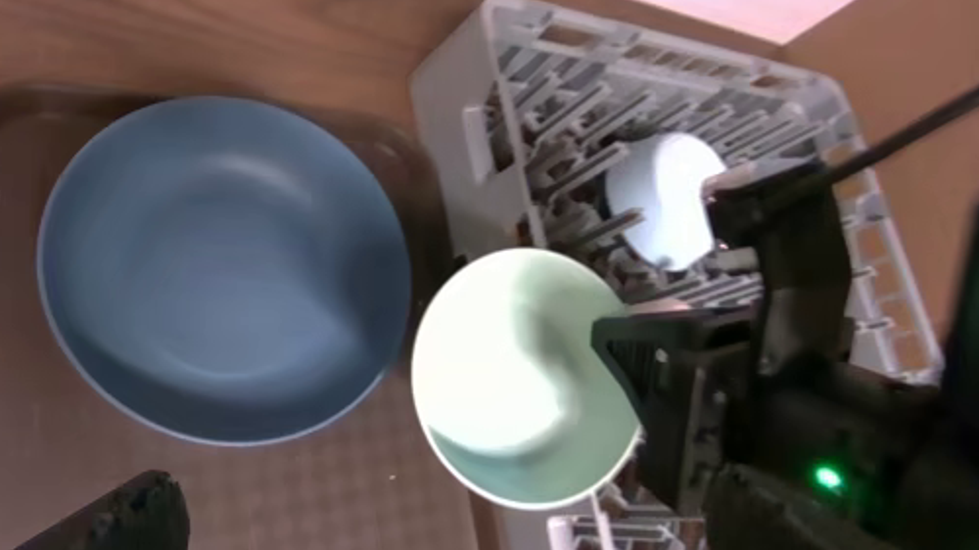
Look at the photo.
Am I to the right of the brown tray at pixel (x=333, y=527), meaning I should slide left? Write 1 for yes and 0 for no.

1

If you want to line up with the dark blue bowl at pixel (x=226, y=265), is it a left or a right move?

left

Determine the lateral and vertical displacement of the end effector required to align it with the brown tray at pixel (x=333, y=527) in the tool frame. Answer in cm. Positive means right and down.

(-6.5, 23.2)

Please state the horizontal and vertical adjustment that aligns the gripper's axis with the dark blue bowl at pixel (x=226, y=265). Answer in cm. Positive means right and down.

(-13.3, 9.4)

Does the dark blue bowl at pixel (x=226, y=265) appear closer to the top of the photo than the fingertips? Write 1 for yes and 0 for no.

1

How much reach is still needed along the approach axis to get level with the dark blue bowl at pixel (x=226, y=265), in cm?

28.5

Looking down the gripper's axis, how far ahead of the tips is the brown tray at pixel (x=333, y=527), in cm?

20.6

